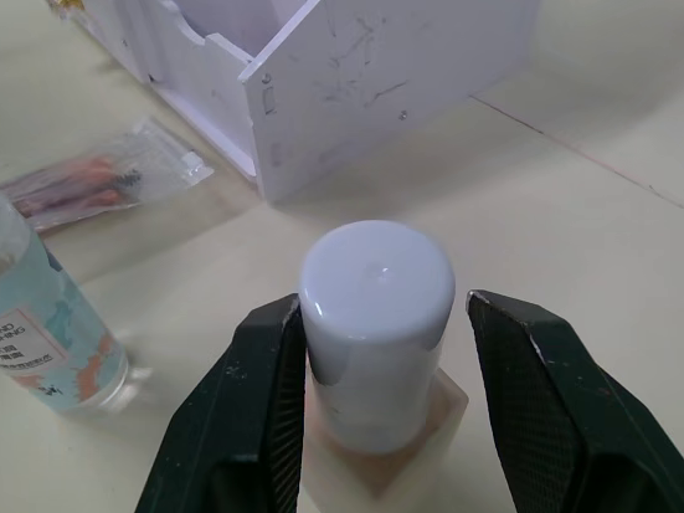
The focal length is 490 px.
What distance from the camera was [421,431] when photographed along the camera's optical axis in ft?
0.34

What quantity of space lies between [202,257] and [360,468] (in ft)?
0.45

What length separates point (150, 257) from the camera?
213mm

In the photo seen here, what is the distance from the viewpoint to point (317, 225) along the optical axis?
0.22 meters

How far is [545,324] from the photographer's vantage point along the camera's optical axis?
0.07 meters

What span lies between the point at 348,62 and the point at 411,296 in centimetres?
15.8

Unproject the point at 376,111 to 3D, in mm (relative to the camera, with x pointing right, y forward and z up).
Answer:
(17, 242, 72)

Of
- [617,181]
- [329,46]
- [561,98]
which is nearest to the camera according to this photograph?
[329,46]

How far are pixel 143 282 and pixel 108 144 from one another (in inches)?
3.95

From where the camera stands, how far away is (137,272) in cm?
20.8

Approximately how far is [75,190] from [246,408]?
217mm

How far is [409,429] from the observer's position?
0.10 metres

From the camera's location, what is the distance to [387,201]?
0.763 ft

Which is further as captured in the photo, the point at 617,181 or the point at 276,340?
the point at 617,181

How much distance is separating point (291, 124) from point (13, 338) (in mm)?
129

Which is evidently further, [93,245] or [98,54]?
[98,54]

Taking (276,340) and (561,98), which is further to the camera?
(561,98)

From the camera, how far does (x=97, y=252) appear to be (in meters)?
0.21

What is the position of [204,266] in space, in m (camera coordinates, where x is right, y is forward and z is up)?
(-0.059, 0.209, -0.004)

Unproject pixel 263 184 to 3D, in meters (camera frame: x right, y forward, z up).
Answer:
(-0.035, 0.222, 0.033)

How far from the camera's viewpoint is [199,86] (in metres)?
0.23

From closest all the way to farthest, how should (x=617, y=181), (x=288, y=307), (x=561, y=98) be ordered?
1. (x=288, y=307)
2. (x=617, y=181)
3. (x=561, y=98)

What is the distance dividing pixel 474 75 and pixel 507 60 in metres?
0.03
